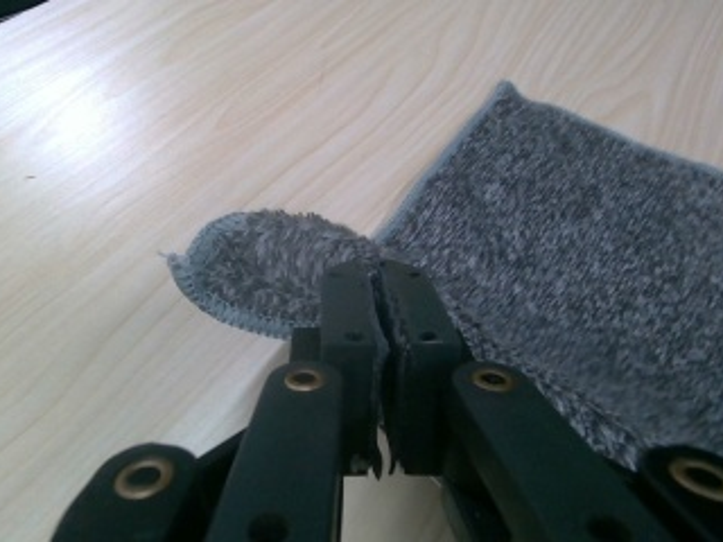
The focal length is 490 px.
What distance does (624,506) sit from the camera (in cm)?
5.2

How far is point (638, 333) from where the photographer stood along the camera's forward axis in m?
0.220

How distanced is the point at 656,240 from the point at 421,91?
15.2 cm

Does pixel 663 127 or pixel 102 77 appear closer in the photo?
pixel 102 77

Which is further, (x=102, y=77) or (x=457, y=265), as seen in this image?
(x=102, y=77)

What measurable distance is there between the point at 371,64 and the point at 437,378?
0.273 meters

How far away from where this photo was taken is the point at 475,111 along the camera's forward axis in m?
0.296

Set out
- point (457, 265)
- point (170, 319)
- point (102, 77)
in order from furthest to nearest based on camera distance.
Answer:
point (102, 77), point (457, 265), point (170, 319)

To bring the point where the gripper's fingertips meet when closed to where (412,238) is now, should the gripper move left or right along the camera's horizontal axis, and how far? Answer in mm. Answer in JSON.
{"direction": "right", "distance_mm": 23}

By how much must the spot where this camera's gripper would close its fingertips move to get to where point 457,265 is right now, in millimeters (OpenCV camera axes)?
(43, -10, 119)

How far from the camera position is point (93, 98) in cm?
26.7

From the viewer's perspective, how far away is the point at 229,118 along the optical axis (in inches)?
10.65

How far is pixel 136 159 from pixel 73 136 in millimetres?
39

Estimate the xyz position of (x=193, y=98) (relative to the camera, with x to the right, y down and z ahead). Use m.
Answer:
(-0.098, -0.100, 0.276)

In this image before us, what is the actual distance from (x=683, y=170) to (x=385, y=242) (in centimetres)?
17.5

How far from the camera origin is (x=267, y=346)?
200 mm

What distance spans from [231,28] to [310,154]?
127mm

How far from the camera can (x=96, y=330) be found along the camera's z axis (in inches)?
7.63

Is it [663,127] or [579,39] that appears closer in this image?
[663,127]

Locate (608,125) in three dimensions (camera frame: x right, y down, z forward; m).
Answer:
(0.146, -0.086, 0.301)

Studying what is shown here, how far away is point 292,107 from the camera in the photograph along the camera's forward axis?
0.281 metres

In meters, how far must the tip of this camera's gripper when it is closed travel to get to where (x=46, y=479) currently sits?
0.138

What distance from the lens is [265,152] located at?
10.21 inches

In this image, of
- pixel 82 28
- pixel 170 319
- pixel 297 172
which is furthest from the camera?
pixel 82 28

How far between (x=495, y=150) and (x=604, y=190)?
0.059 meters

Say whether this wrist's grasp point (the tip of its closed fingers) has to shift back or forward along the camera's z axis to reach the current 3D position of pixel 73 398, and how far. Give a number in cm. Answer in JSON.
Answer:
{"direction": "forward", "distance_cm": 6.4}

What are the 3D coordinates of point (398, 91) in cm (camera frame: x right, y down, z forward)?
(2.2, -10.8, 29.8)
